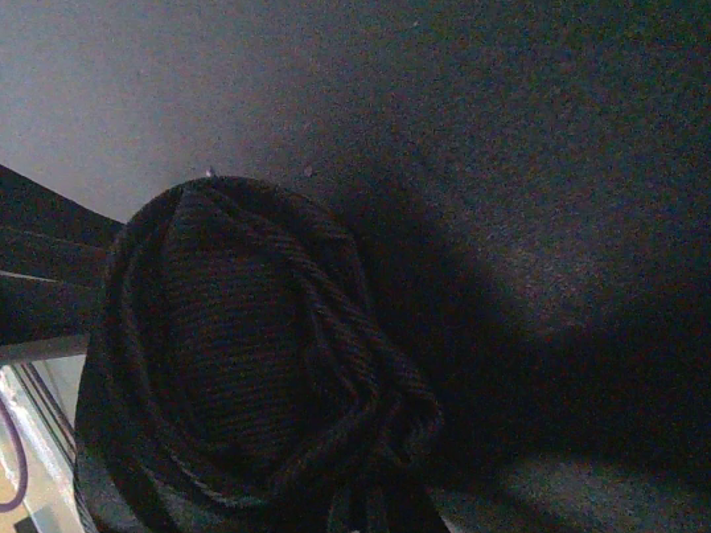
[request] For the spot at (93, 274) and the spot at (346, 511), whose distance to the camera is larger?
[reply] the spot at (93, 274)
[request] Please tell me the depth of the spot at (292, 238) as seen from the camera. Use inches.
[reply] 3.4 inches
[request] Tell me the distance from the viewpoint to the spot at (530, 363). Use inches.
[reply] 2.8 inches
